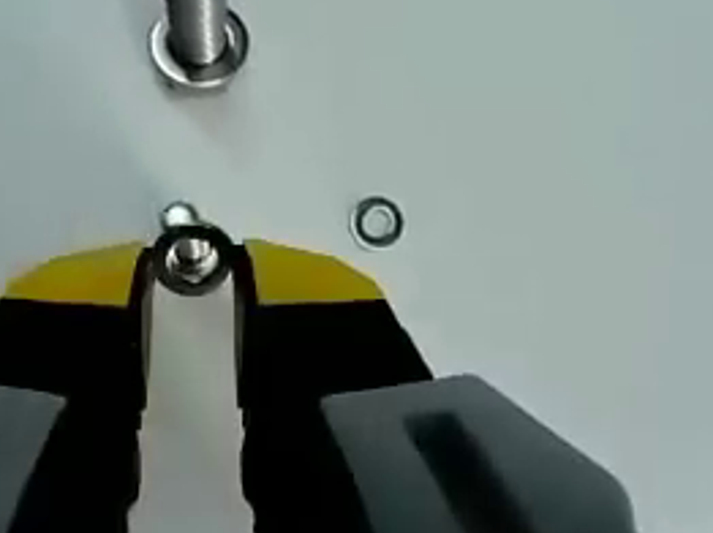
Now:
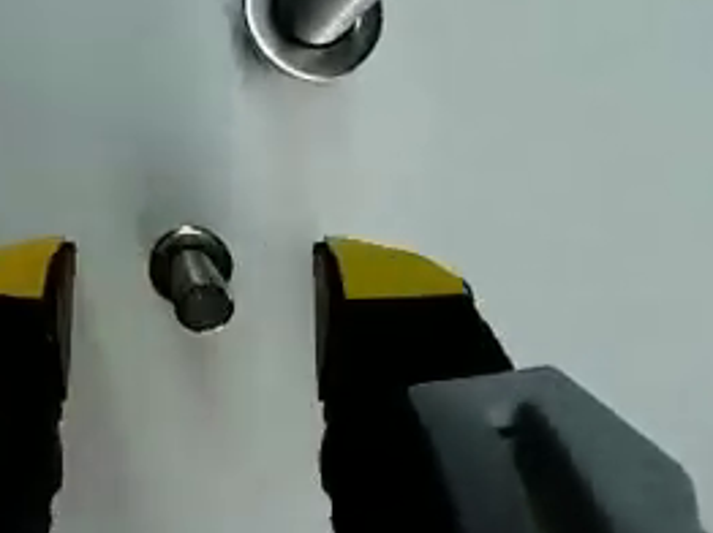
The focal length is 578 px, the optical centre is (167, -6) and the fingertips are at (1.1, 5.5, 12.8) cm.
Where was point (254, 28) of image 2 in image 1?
[162, 65]
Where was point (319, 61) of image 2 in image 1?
[216, 71]
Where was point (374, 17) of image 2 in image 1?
[236, 24]
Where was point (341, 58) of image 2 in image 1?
[228, 63]
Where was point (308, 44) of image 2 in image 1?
[204, 64]
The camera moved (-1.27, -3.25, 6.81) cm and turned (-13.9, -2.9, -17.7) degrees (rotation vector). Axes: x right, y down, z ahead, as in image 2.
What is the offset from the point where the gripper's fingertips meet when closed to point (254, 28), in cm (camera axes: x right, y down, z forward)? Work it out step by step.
In image 1: (162, 65)
Lens distortion: small
Without the rotation = (162, 65) rotated by (13.9, 2.9, 17.7) degrees = (191, -74)
Parallax in y = -74 - 28 = -102 px
Pixels from centre = -74 - (-6) = -68 px
Depth = (focal length * move down - pixels from centre * move ahead) / parallax = (578 * (-3.25) - (-68) * 6.81) / (-102) = (-1878.5 - (-463.08)) / (-102) = -1415.42 / (-102) = 13.9 cm
Right of the camera = (x - centre x) * depth / focal length = (254 - 167) * 13.9 / 578 = 2.1 cm
Down from the camera = (y - centre y) * depth / focal length = (28 - (-6)) * 13.9 / 578 = 0.8 cm
From the fingertips = (right, down, depth) - fingertips = (2.1, 0.8, 13.9) - (1.1, 5.5, 12.8) = (1.0, -4.7, 1.1) cm
Between the fingers? no
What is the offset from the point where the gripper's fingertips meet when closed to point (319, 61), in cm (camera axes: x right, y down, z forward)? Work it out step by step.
In image 1: (216, 71)
Lens distortion: small
Without the rotation = (216, 71) rotated by (13.9, 2.9, 17.7) degrees = (241, -52)
Parallax in y = -52 - 61 = -113 px
Pixels from centre = -52 - (-6) = -46 px
Depth = (focal length * move down - pixels from centre * move ahead) / parallax = (578 * (-3.25) - (-46) * 6.81) / (-113) = (-1878.5 - (-313.26)) / (-113) = -1565.24 / (-113) = 13.9 cm
Right of the camera ≈ 3.8 cm
Down from the camera ≈ 1.7 cm
From the fingertips = (right, down, depth) - fingertips = (3.8, 1.7, 13.9) - (1.1, 5.5, 12.8) = (2.7, -3.8, 1.1) cm
Between the fingers? no
